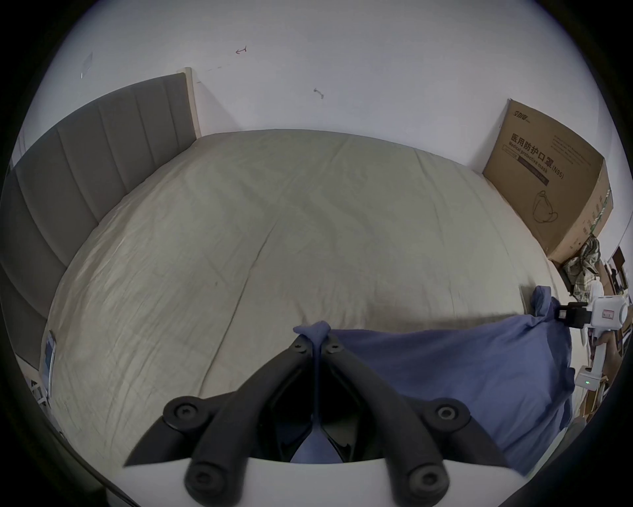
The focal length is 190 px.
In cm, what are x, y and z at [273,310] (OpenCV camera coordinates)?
(-4.8, 6.2, 19.9)

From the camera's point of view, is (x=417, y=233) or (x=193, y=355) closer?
(x=193, y=355)

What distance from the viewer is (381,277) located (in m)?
0.235

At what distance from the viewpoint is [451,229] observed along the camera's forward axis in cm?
31.8

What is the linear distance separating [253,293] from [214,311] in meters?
0.053

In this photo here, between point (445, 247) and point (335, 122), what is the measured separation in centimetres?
69.9

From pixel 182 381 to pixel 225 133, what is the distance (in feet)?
3.054

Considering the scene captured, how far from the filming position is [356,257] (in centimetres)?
25.3

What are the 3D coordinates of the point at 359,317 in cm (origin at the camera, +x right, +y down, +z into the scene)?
(4.7, 7.1, 19.9)

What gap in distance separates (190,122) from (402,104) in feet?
3.094

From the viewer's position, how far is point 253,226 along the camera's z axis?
0.280m

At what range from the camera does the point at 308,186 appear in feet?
1.193

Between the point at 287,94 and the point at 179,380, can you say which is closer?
the point at 179,380

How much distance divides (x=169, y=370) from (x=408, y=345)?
260mm

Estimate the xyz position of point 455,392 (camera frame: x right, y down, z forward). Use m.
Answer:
(0.145, 0.144, 0.123)

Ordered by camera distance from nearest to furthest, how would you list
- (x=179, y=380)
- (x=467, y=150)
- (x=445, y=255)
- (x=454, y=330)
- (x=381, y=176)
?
1. (x=179, y=380)
2. (x=454, y=330)
3. (x=445, y=255)
4. (x=381, y=176)
5. (x=467, y=150)

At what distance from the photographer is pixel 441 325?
0.631 ft

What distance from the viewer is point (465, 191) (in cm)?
46.4

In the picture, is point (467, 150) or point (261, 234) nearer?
point (261, 234)

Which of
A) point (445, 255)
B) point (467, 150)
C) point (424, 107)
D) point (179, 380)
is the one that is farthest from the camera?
point (467, 150)

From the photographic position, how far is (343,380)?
0.068 metres

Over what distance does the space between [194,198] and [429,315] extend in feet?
1.510

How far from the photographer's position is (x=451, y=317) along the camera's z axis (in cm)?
19.9
